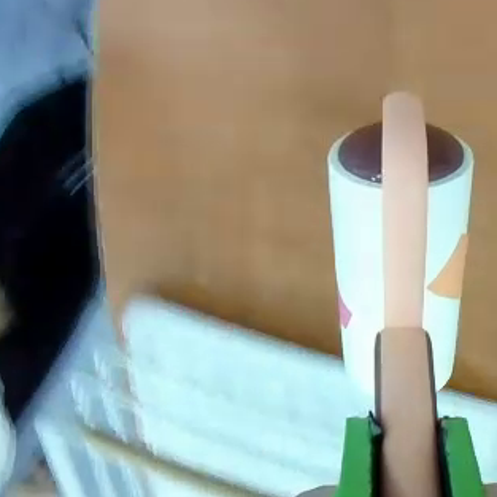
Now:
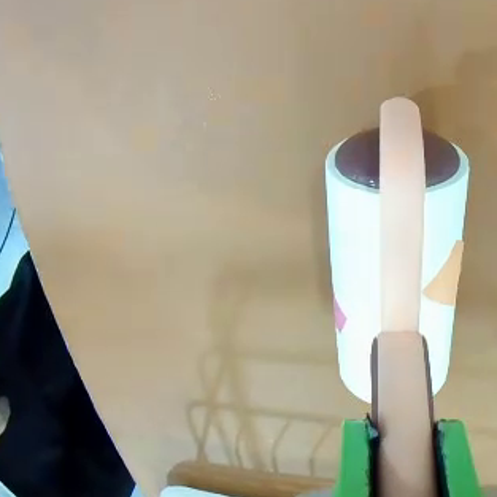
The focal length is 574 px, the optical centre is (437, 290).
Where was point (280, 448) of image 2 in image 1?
[259, 282]
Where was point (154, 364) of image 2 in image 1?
[168, 179]
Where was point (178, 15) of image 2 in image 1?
out of view
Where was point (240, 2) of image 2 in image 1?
out of view
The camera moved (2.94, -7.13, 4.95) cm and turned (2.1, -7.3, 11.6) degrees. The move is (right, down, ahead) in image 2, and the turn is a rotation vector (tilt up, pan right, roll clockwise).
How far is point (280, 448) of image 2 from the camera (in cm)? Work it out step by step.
In image 1: (259, 282)
Lens distortion: too large to triangulate
Depth by eye ~ 34.4 cm
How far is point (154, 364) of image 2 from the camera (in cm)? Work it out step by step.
In image 1: (168, 179)
Lens distortion: too large to triangulate
Depth by eye ~ 31.4 cm
